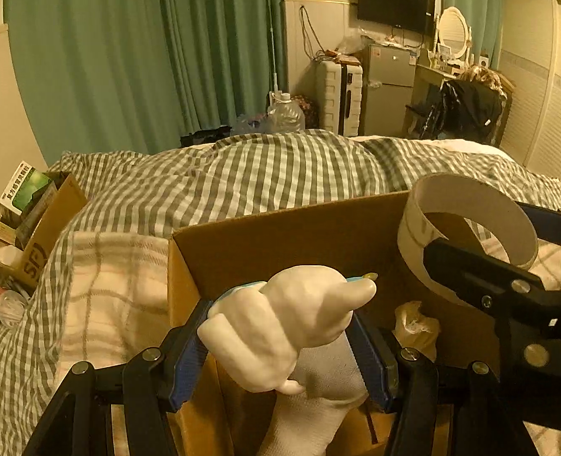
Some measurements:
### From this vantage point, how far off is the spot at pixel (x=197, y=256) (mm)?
171 mm.

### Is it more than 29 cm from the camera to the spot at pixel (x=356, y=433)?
No.

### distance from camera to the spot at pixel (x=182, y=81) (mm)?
1757 mm.

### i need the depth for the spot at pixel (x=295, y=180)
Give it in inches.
13.5 in.

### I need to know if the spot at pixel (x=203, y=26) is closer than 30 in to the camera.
No.

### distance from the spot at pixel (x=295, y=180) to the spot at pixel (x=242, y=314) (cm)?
27.3 cm.

